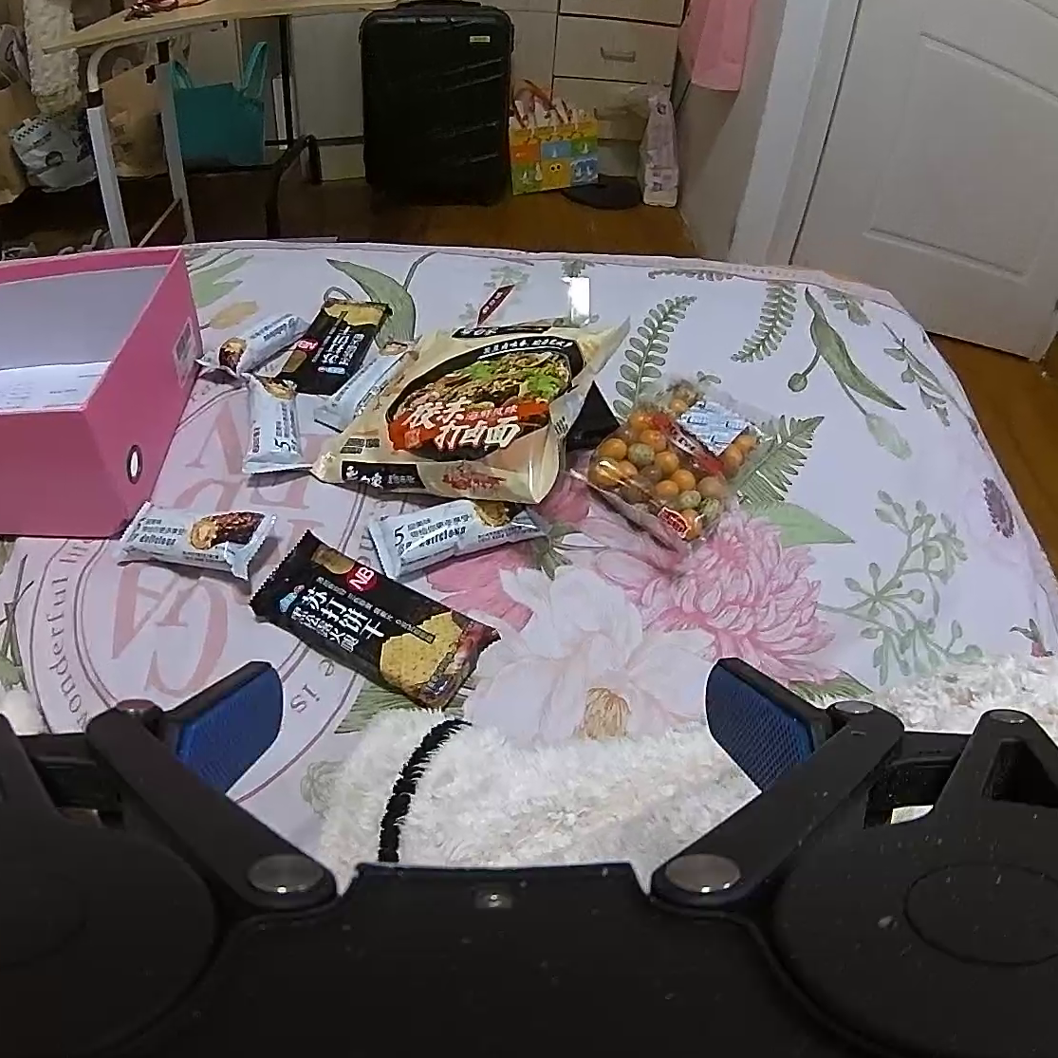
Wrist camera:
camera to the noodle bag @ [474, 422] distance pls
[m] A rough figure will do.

Depth: 0.41 m.

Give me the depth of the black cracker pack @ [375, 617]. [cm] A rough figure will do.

I'd estimate 38 cm.

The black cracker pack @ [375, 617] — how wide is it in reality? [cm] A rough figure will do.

It's about 6 cm across.

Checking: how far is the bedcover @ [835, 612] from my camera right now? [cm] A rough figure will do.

Looks like 40 cm.

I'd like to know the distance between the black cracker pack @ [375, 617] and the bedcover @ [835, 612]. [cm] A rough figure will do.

About 28 cm.

